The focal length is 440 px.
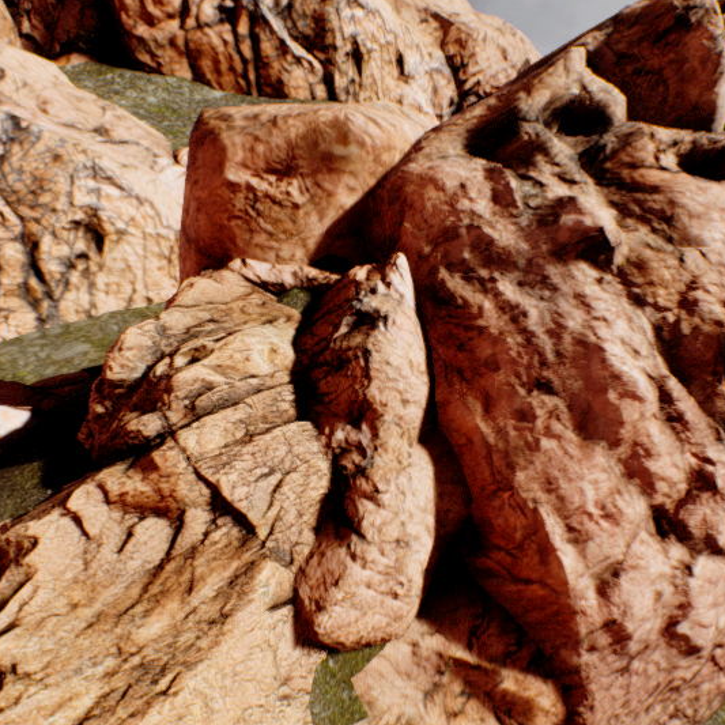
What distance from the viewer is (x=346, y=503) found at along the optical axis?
18.8 feet

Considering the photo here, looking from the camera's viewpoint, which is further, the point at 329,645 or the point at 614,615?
the point at 329,645

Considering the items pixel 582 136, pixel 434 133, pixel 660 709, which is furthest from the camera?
pixel 434 133

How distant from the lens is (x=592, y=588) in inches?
188

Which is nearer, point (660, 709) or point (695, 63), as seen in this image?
point (660, 709)

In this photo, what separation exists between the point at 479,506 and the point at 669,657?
2.78m

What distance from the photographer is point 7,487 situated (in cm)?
666

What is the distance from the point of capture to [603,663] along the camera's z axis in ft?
15.7

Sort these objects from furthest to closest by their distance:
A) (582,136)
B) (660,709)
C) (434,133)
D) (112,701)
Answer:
(434,133) > (582,136) > (660,709) > (112,701)

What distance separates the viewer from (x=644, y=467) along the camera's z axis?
507 centimetres

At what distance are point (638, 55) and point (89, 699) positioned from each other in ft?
41.7

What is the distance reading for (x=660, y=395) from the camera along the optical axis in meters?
5.24

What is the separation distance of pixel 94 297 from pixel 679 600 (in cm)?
2213

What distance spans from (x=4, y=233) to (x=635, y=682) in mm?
22962

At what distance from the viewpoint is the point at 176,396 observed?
5.87 m

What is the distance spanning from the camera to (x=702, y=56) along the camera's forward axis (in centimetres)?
769

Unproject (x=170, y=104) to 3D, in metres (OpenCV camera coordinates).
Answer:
(-19.39, -26.11, 47.05)

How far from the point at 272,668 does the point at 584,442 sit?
465 cm

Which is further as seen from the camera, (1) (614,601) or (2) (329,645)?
(2) (329,645)

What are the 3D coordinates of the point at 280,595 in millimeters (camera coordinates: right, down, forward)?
(-1009, 2916, 5303)

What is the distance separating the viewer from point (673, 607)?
4.70 m

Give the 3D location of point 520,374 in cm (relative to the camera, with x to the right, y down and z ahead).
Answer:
(214, 18, 578)

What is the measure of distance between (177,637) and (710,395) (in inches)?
278
